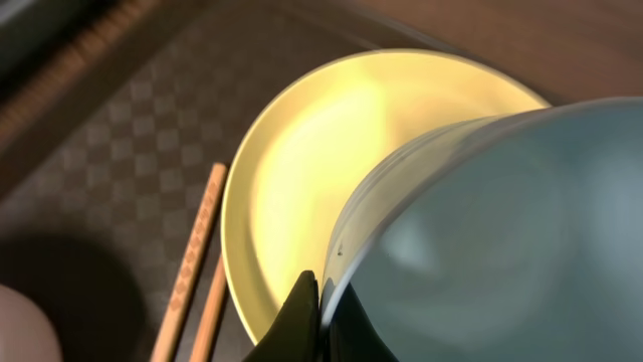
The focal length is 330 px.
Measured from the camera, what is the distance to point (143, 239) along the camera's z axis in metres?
0.161

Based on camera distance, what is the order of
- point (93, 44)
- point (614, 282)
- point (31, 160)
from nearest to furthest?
1. point (614, 282)
2. point (31, 160)
3. point (93, 44)

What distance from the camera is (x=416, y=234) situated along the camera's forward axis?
13.3 centimetres

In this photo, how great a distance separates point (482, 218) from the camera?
0.132 m

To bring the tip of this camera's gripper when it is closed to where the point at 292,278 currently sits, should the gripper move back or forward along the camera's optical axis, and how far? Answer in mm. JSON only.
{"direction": "forward", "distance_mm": 58}

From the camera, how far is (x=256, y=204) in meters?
0.160

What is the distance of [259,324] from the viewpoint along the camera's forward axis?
13.4 centimetres

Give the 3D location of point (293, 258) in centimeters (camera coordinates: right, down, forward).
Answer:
(-1.2, 3.8, 15.6)

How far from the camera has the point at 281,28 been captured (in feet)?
0.708

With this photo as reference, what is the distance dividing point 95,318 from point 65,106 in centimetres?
12.2

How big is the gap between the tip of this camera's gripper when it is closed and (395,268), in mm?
48

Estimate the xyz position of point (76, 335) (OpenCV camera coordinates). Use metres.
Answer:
(-0.109, 0.070, 0.145)

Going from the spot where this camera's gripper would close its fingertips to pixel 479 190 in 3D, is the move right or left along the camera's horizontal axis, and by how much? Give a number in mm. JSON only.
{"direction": "right", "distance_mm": 64}

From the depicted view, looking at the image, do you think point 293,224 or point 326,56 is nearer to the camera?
point 293,224

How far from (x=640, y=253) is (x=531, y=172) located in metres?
0.047

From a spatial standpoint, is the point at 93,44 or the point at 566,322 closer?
the point at 566,322

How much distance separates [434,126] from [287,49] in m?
0.104

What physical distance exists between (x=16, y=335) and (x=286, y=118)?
0.515 feet

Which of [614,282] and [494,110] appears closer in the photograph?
[614,282]

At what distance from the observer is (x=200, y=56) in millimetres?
205

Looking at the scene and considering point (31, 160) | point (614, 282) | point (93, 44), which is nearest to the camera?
point (614, 282)

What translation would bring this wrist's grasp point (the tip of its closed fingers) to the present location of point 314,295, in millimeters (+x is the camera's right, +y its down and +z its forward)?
(-1, -6, -14)

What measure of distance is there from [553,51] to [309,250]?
0.213 m

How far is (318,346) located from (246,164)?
0.343 feet

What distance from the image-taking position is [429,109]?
188mm

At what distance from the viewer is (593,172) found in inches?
4.61

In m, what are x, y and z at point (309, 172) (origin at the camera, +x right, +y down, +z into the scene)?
(-0.005, -0.004, 0.173)
